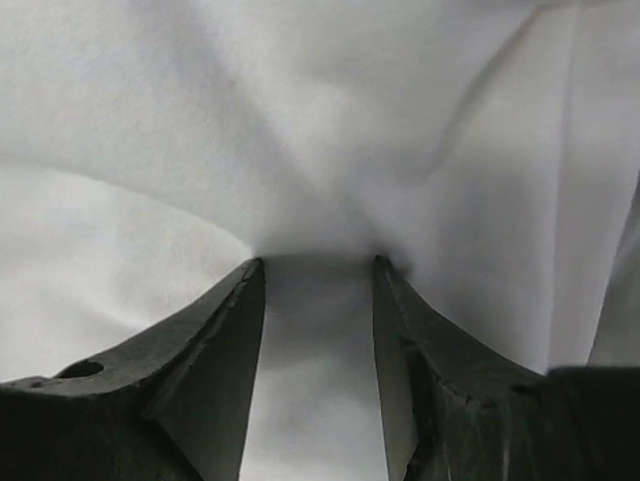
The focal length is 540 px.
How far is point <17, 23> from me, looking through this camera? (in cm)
13.8 cm
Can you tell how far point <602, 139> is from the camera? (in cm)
12.4 cm
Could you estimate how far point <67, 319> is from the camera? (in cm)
17.4 cm
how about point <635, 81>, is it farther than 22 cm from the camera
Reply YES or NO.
NO
